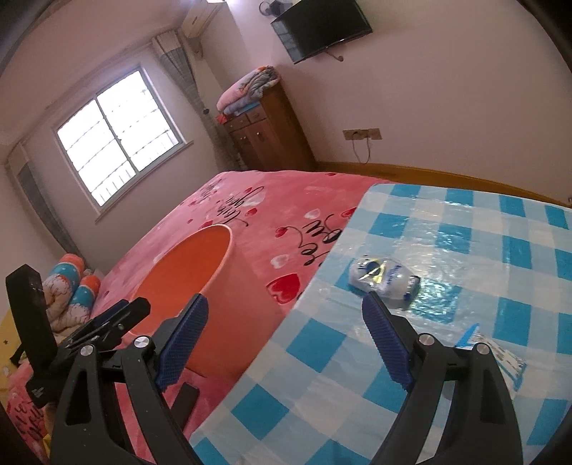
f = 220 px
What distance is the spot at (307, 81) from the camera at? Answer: About 146.4 centimeters.
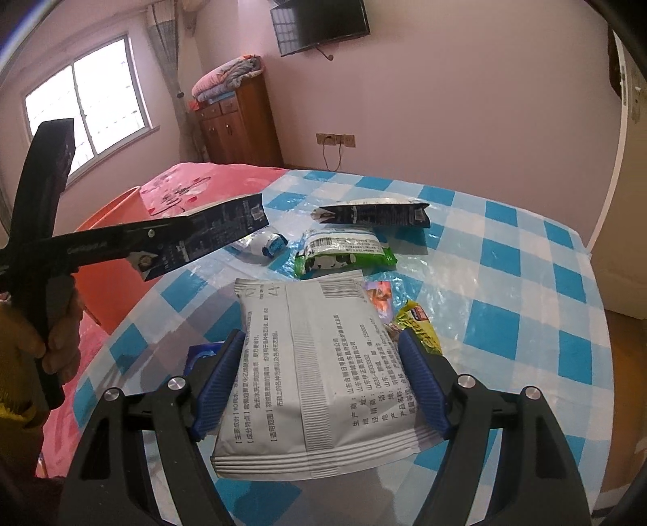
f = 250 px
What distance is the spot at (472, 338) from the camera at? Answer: About 19.2 centimeters.
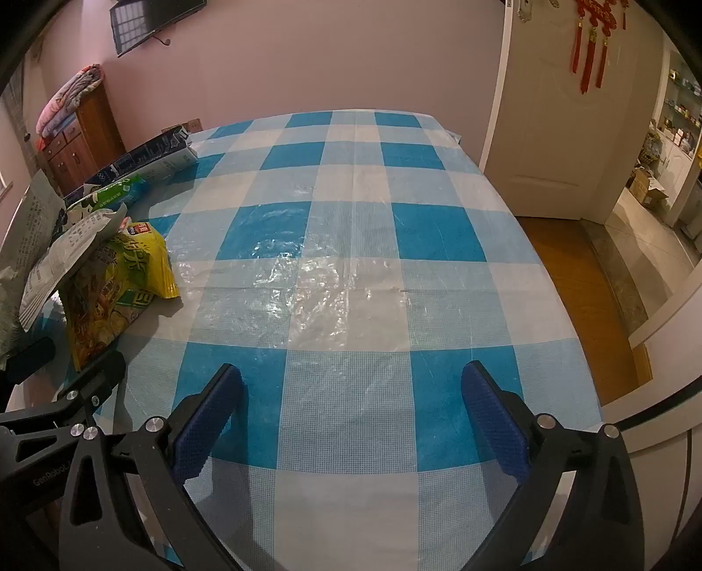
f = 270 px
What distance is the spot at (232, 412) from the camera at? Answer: About 10.4 centimeters.
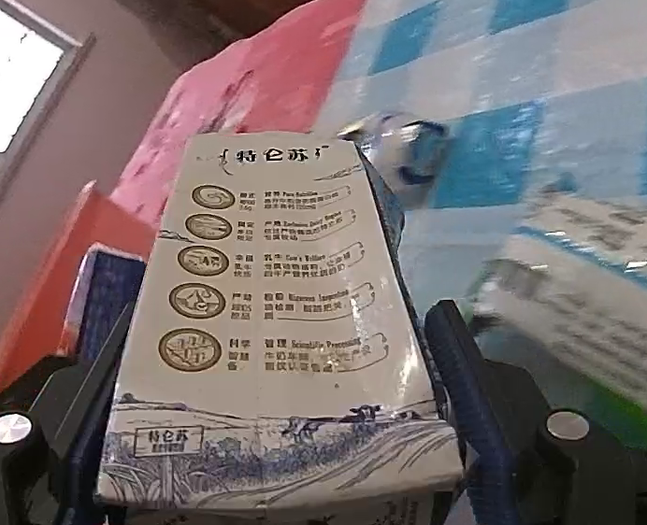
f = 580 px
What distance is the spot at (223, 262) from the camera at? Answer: About 11.7 centimeters.
